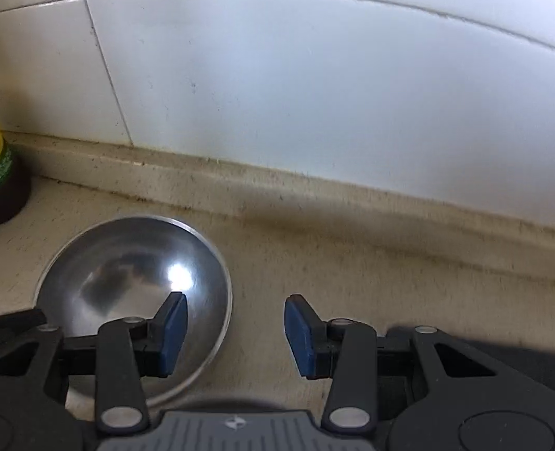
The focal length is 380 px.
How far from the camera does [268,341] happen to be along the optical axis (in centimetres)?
23.3

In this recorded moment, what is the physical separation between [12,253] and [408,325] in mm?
309

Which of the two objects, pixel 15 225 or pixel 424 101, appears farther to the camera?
pixel 15 225

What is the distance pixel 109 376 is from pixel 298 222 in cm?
21.3

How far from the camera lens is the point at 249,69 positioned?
199 mm

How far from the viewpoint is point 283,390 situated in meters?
0.214

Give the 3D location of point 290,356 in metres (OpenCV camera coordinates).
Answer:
(0.009, 0.080, 0.227)

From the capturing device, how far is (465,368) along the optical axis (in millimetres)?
75

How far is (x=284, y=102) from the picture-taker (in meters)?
0.212

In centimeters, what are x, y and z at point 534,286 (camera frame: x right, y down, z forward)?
(20.1, 4.8, 24.8)

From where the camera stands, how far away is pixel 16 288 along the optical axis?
0.811ft

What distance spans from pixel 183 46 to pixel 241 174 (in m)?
0.096

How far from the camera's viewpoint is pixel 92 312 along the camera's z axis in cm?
21.2

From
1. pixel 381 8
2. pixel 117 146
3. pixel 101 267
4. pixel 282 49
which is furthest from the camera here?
pixel 117 146

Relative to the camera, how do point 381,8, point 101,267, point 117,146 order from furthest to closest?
point 117,146
point 101,267
point 381,8

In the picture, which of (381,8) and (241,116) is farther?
(241,116)

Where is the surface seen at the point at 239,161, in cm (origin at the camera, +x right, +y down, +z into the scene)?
(-2.6, -4.4, 26.0)

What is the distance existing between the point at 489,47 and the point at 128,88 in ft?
0.706

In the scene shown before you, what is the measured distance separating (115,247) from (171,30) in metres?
0.132

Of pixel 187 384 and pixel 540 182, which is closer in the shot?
pixel 187 384

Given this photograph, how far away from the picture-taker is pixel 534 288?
24.7 cm

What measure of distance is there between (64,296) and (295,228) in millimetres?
163

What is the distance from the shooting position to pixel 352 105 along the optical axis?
0.663 ft
